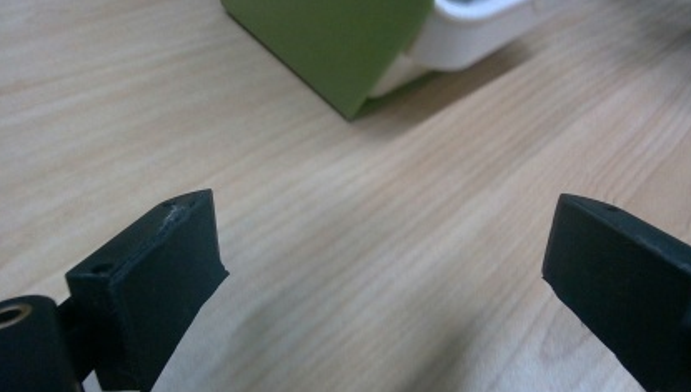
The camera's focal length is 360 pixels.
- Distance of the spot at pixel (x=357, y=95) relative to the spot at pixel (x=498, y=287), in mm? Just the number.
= 91
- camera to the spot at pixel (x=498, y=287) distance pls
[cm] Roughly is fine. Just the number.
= 12
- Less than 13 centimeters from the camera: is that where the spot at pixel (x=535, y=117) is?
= no
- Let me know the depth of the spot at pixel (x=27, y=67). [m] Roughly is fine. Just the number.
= 0.17
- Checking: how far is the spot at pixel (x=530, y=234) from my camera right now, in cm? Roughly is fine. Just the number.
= 14
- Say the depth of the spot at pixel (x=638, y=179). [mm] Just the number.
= 159
